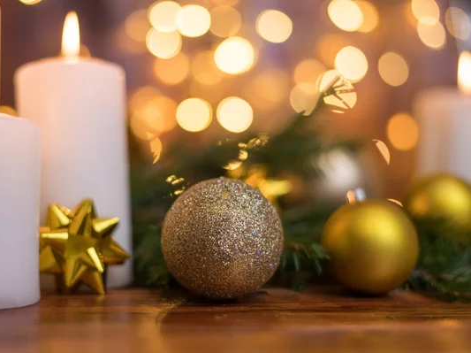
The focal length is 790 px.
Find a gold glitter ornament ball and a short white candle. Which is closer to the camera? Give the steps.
Gold glitter ornament ball: pixel (222, 239), depth ~ 43.1 cm
Short white candle: pixel (81, 135), depth ~ 50.2 cm
Depths: 43.1 < 50.2
Closer to the camera: gold glitter ornament ball
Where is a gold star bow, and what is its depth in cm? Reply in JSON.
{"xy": [79, 246], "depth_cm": 46.5}
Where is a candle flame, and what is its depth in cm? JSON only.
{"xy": [71, 36], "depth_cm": 52.4}
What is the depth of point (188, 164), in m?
0.620
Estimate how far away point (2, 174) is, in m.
0.427
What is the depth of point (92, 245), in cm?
46.5
